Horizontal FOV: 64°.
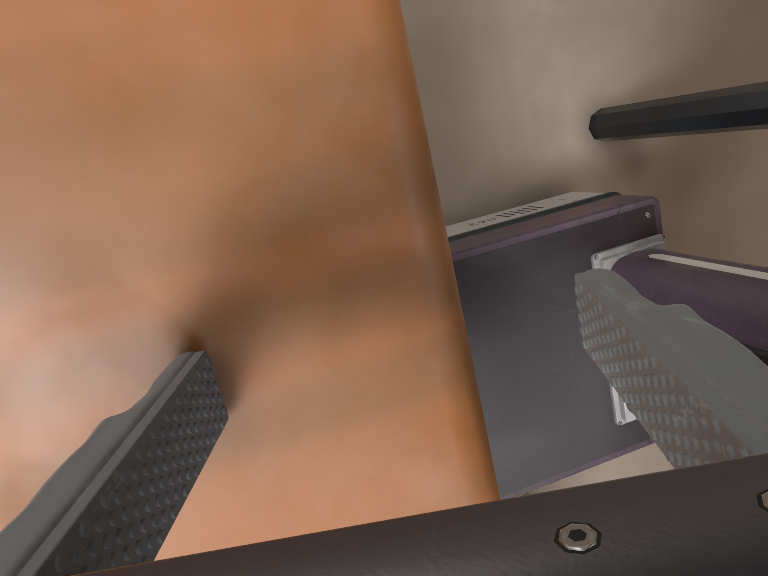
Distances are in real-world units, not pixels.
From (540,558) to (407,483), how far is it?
0.529 ft

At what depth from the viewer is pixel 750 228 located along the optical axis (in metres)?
1.265

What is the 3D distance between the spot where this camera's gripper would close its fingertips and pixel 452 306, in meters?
0.039

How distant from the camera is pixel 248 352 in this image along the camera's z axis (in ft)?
0.636

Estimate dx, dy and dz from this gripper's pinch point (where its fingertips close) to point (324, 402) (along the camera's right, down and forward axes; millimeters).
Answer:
(-23, 20, 19)

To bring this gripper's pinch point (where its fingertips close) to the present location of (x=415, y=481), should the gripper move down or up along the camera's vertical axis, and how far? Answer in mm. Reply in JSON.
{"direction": "down", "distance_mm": 50}

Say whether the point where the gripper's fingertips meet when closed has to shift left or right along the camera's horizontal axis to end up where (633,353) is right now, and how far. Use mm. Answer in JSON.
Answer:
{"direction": "right", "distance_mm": 51}

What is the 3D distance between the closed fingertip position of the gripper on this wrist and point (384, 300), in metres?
0.024

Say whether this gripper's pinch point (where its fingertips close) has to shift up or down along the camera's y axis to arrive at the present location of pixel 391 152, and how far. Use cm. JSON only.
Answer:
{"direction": "up", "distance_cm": 6.1}

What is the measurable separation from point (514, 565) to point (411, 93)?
0.165 m

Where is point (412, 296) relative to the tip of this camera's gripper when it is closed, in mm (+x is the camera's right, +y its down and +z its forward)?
(6, -15, 21)

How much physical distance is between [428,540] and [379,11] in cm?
16.5

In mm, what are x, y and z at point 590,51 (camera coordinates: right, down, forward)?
(368, -421, 1098)

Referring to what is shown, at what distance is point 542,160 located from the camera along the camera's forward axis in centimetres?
111.0

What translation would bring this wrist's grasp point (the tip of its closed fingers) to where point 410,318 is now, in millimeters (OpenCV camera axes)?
(6, -8, 22)

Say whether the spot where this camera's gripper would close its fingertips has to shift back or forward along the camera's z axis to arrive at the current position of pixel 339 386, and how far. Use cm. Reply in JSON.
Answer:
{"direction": "forward", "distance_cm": 2.0}

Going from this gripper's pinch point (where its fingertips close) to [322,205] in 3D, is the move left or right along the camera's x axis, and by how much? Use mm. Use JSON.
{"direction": "left", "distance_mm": 22}

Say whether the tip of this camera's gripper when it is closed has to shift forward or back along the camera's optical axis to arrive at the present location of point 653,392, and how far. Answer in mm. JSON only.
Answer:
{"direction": "back", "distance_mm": 59}

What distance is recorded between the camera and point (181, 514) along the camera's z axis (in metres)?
0.197

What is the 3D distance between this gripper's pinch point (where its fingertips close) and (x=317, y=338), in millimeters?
29
